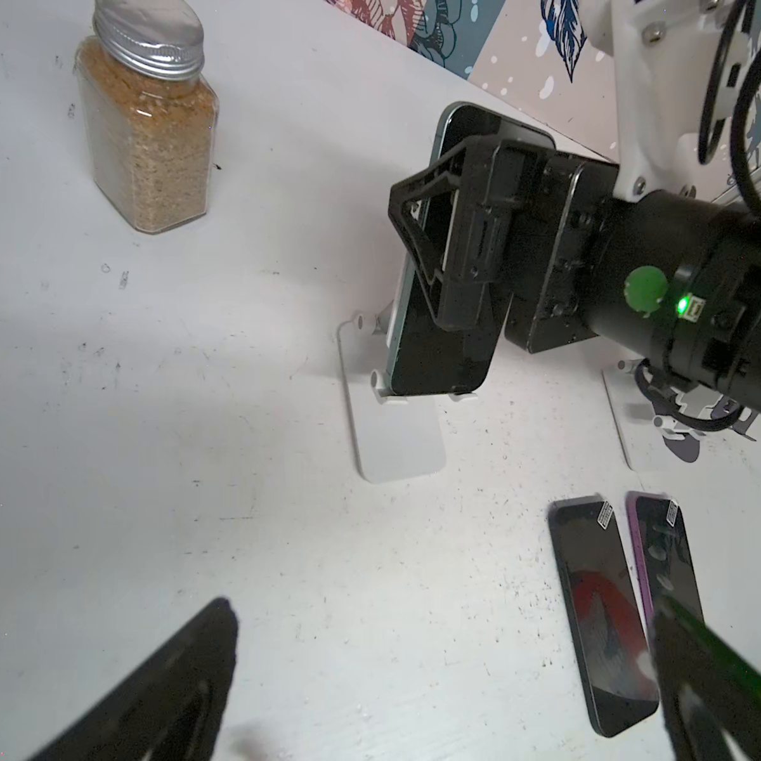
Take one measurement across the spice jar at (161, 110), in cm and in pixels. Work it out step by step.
Physical size ≈ 7.0 cm
Edges: (84, 124), (217, 101)
Size in pixels = √((217 - 84)² + (124 - 101)²) = 135 px
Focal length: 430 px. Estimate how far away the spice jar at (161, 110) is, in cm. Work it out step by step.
Distance = focal length · physical size / size in pixels = 430 · 7.0 / 135 = 22.3 cm
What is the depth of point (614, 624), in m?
0.339
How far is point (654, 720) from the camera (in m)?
0.332
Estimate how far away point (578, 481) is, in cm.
38.5
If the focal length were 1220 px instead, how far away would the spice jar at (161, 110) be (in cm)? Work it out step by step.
Distance = focal length · physical size / size in pixels = 1220 · 7.0 / 135 = 63.3 cm
